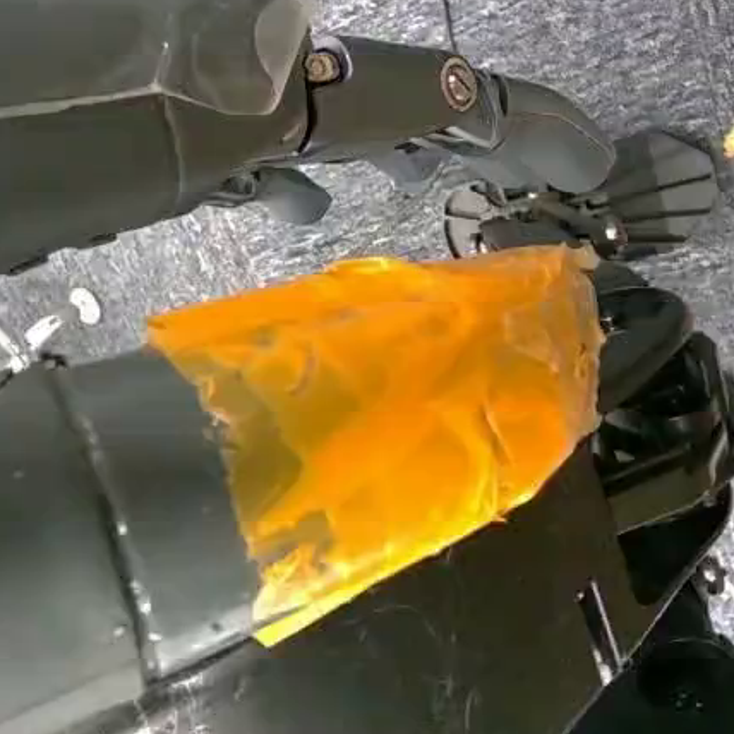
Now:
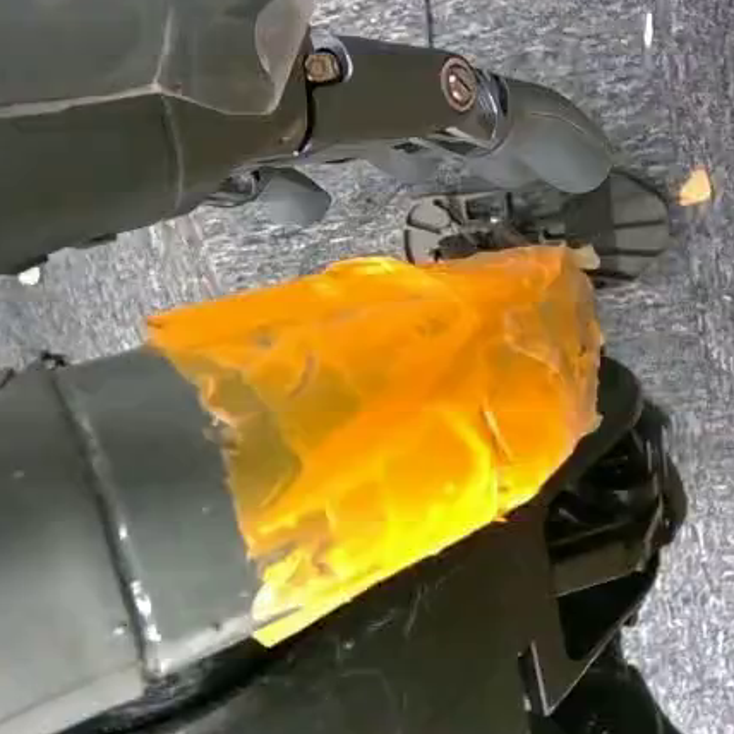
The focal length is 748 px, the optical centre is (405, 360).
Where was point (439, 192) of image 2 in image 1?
[475, 178]
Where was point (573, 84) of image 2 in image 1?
[600, 48]
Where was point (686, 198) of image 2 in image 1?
[732, 148]
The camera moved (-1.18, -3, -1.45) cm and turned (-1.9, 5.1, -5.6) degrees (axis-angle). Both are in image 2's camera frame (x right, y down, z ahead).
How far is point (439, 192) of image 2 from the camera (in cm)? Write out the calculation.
Same point in image 1: (475, 178)
Lens distortion: small
Without the rotation = (475, 178) rotated by (1.9, -5.1, 5.6) degrees = (427, 157)
Shift in y = 157 - 192 = -35 px
Pixels from centre = 157 - 360 = -203 px
Depth = (focal length * move down - pixels from centre * move ahead) / shift = (748 * (-3) - (-203) * (-1.45)) / (-35) = (-2244 - 294.35) / (-35) = -2538.35 / (-35) = 72.5 cm
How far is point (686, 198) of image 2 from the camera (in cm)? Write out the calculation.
Same point in image 1: (732, 148)
Lens distortion: small
Without the rotation = (732, 148) rotated by (1.9, -5.1, 5.6) degrees = (678, 158)
Shift in y = 158 - 198 = -40 px
Pixels from centre = 158 - 360 = -202 px
Depth = (focal length * move down - pixels from centre * move ahead) / shift = (748 * (-3) - (-202) * (-1.45)) / (-40) = (-2244 - 292.9) / (-40) = -2536.9 / (-40) = 63.4 cm
